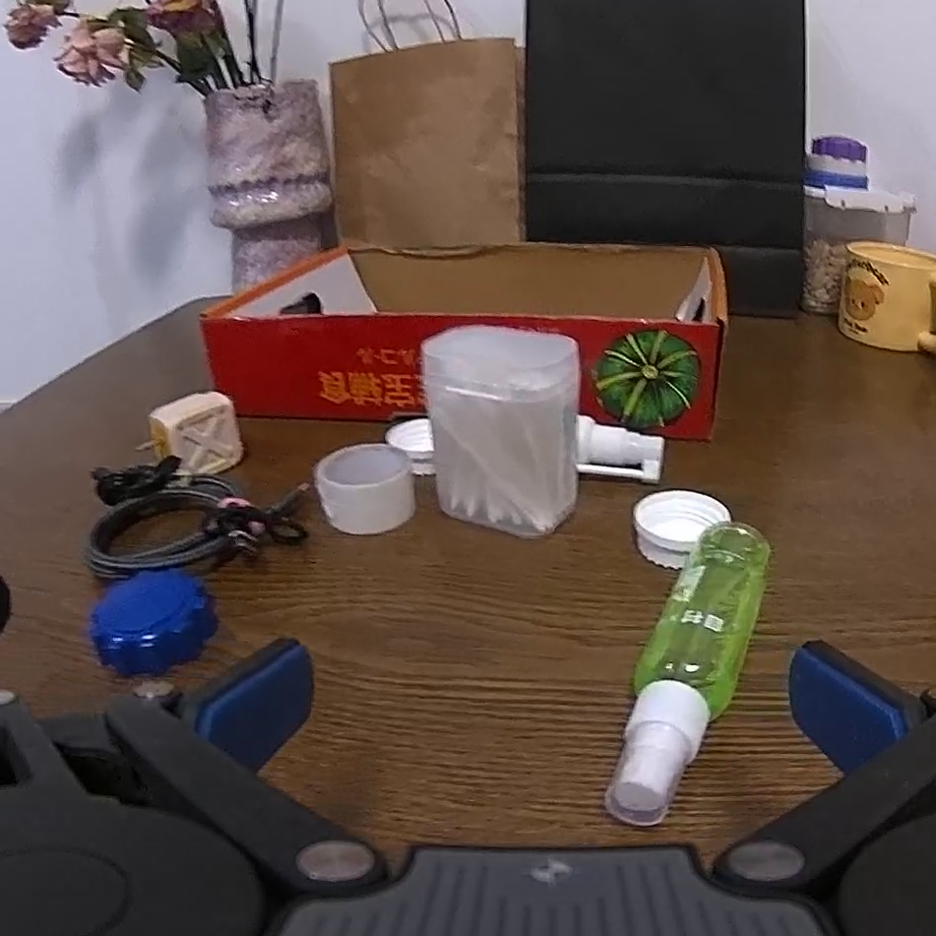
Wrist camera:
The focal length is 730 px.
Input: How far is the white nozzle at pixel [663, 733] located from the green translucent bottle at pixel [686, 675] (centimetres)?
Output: 2.3
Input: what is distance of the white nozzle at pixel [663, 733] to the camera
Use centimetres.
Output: 19.6
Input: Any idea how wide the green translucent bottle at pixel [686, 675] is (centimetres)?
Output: 3.2
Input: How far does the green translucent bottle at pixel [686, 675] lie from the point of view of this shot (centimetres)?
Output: 21.3
